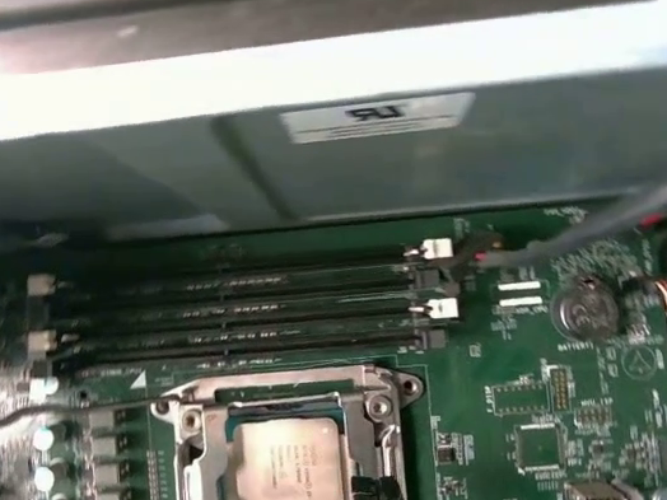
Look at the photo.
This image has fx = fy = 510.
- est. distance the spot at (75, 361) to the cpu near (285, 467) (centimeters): 9.0
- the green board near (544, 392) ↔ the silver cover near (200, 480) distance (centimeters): 12.9
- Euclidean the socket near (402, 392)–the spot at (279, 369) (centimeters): 4.7
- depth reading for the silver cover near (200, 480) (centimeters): 17.1
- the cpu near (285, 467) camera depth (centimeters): 17.7
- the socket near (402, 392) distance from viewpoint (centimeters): 18.6
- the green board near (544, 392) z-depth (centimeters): 18.7
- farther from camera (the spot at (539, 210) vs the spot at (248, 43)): spot at (539, 210)
